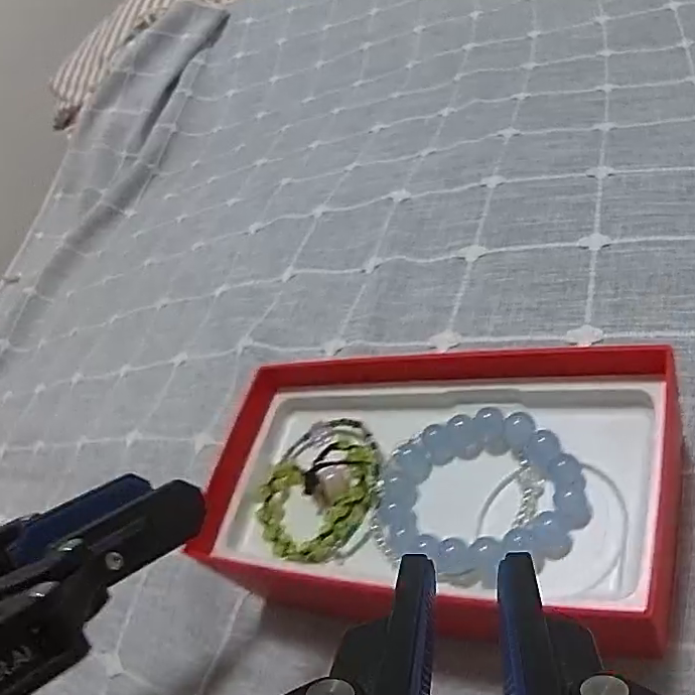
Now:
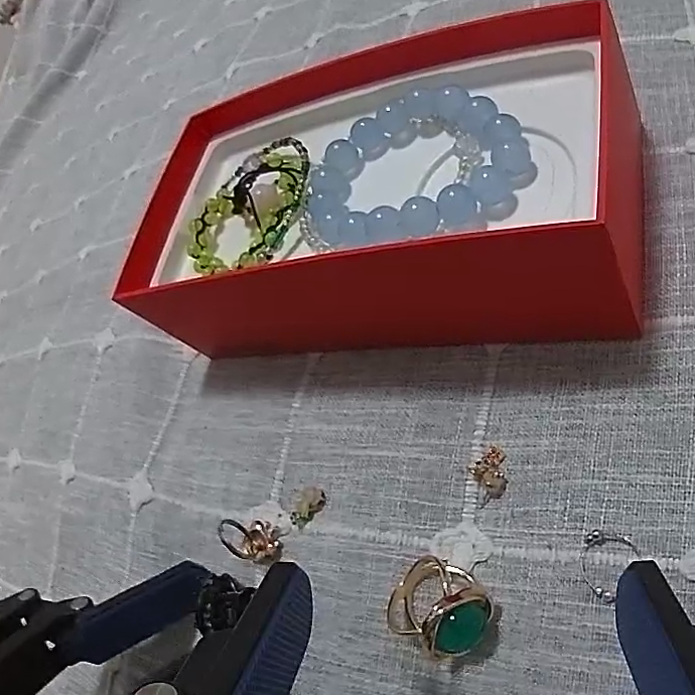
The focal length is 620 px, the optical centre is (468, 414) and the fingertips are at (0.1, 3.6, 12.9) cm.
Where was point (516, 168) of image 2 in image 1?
[574, 512]
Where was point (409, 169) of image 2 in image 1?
[475, 486]
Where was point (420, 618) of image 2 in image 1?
out of view
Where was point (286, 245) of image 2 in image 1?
[355, 539]
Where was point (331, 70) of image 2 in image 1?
[401, 361]
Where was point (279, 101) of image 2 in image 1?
[348, 375]
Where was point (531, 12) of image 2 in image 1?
[599, 347]
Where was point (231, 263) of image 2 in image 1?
[299, 543]
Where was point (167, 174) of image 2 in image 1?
[236, 426]
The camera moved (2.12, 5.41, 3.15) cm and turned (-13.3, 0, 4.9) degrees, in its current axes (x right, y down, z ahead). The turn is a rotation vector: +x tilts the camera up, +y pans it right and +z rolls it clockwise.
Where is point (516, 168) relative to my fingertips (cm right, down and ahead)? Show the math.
In image 1: (574, 512)
Lens distortion: too large to triangulate
Estimated depth ~ 16.8 cm
Right of the camera ~ 1.4 cm
Down from the camera ~ -7.1 cm
From the fingertips = (right, down, depth) - fingertips = (1.4, -7.1, 16.8) - (0.1, 3.6, 12.9) = (1.3, -10.7, 3.9) cm
Between the fingers? no
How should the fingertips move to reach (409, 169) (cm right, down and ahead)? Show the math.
In image 1: (475, 486)
Lens distortion: too large to triangulate
Estimated depth ~ 18.6 cm
Right of the camera ~ -1.9 cm
Down from the camera ~ -7.8 cm
From the fingertips = (right, down, depth) - fingertips = (-1.9, -7.8, 18.6) - (0.1, 3.6, 12.9) = (-2.0, -11.4, 5.7) cm
Between the fingers? no
